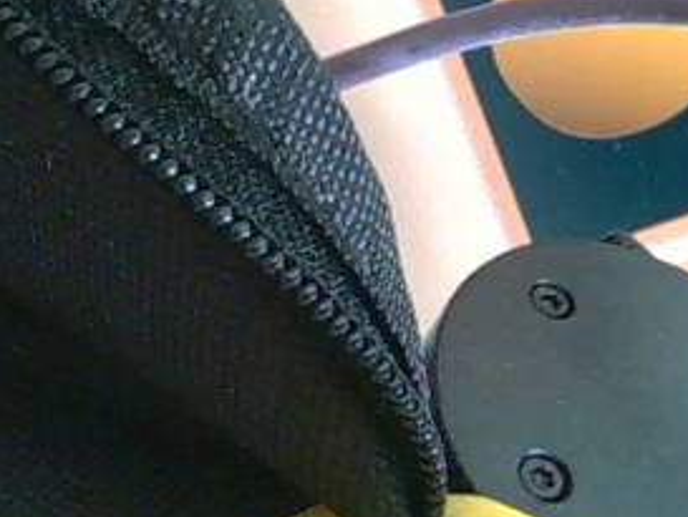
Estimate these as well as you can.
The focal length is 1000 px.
In this image, the depth of the spot at (177, 306) is roughly 9 centimeters.
The distance between the lens and the spot at (467, 223) is 78 centimeters.
Between the spot at (217, 276) and the spot at (437, 253), the more distant from the lens is the spot at (437, 253).
The range from the camera to the spot at (84, 137) is 8 centimeters.
The spot at (71, 228) lies at roughly 9 centimeters from the camera.
Relative to the camera, the spot at (182, 89) sits at a depth of 8 centimeters.
